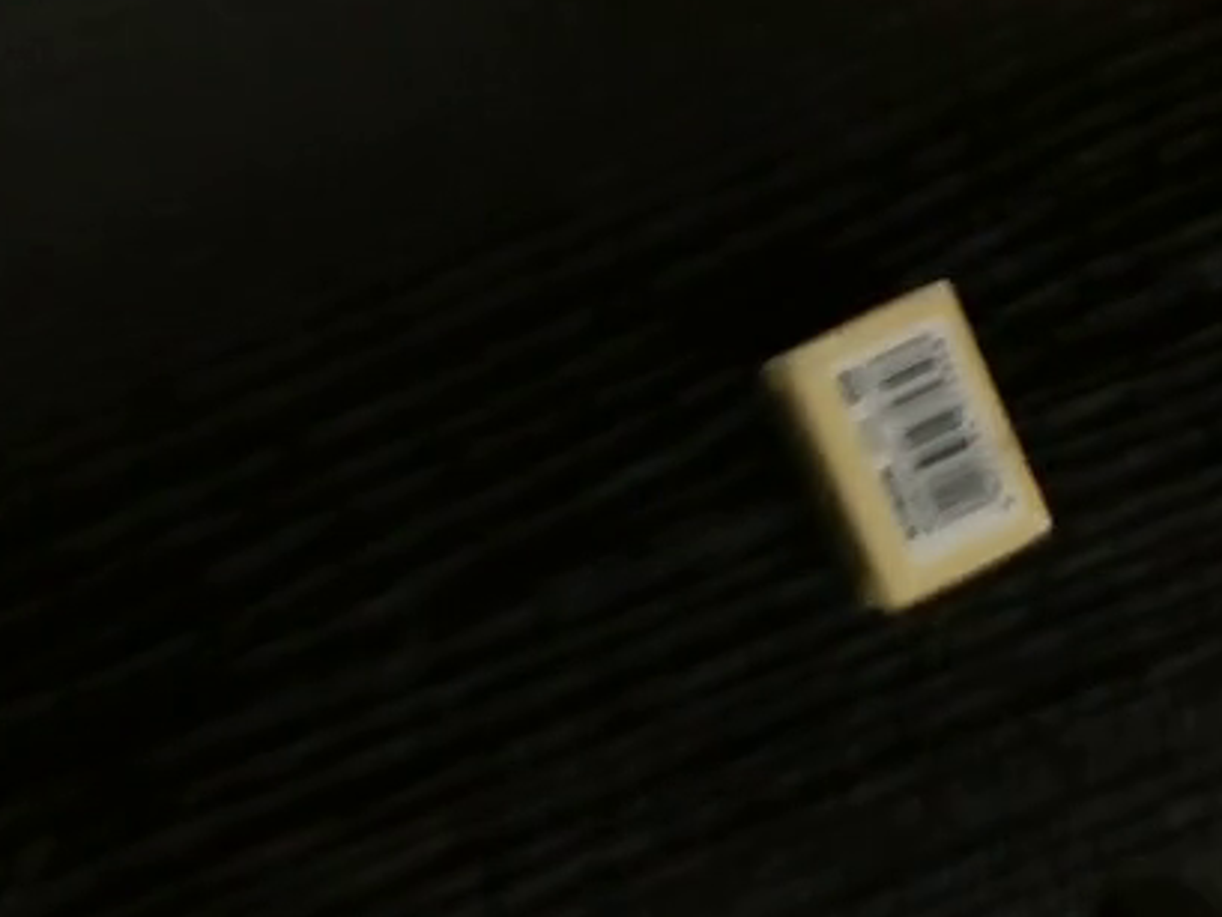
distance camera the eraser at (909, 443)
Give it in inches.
approx. 8.1in

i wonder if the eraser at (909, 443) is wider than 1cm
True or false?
true

